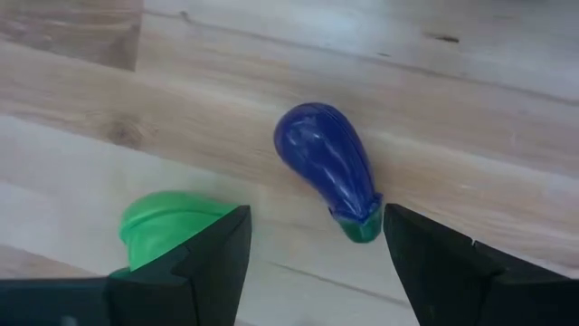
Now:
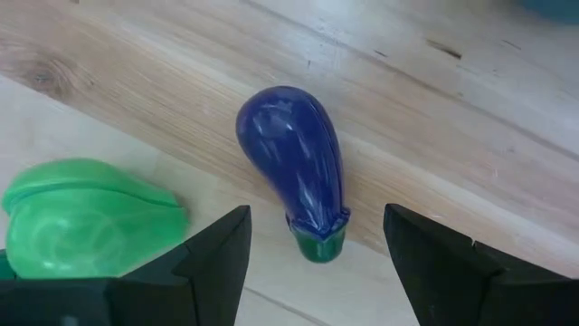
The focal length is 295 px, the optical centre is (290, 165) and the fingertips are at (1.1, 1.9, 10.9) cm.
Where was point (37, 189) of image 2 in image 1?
[138, 221]
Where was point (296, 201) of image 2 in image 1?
[334, 195]
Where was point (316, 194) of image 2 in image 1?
[349, 186]
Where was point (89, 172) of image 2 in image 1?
[169, 201]
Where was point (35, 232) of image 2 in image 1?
[145, 252]
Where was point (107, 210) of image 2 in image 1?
[189, 227]
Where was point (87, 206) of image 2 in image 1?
[175, 227]
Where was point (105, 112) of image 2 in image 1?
[169, 151]
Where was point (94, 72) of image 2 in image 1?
[155, 122]
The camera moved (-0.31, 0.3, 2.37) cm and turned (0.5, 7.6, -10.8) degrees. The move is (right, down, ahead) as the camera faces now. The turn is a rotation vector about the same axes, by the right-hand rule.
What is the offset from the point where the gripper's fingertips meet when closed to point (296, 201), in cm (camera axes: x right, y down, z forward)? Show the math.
In image 1: (334, 195)
Lens distortion: small
With the camera's turn undone = (334, 195) rotated by (-0.5, -7.6, 10.8) degrees = (288, 201)
Shift in x = 288 − 296 = -8 px, too small to triangulate
Depth ≈ 10.9 cm
Right of the camera = (x − centre x) × depth / focal length = (296 − 290) × 10.9 / 295 = 0.2 cm
Down from the camera = (y − centre y) × depth / focal length = (201 − 165) × 10.9 / 295 = 1.3 cm
From the fingertips = (right, down, depth) − fingertips = (0.2, 1.3, 10.9) − (1.1, 1.9, 10.9) = (-0.9, -0.6, 0.0) cm
Between the fingers? yes
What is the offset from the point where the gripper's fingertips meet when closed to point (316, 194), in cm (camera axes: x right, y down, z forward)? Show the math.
In image 1: (349, 186)
Lens distortion: small
With the camera's turn undone = (349, 186) rotated by (-0.5, -7.6, 10.8) degrees = (304, 195)
Shift in x = 304 − 316 = -12 px
Pixels from centre = 304 − 290 = 14 px
Depth = (focal length × move right − pixels from centre × move ahead) / shift = (295 × (-0.31) − 14 × 2.37) / (-12) = (-91.45 − 33.18) / (-12) = -124.63 / (-12) = 10.4 cm
Right of the camera = (x − centre x) × depth / focal length = (316 − 290) × 10.4 / 295 = 0.9 cm
Down from the camera = (y − centre y) × depth / focal length = (194 − 165) × 10.4 / 295 = 1.0 cm
From the fingertips = (right, down, depth) − fingertips = (0.9, 1.0, 10.4) − (1.1, 1.9, 10.9) = (-0.2, -0.9, -0.5) cm
Between the fingers? yes
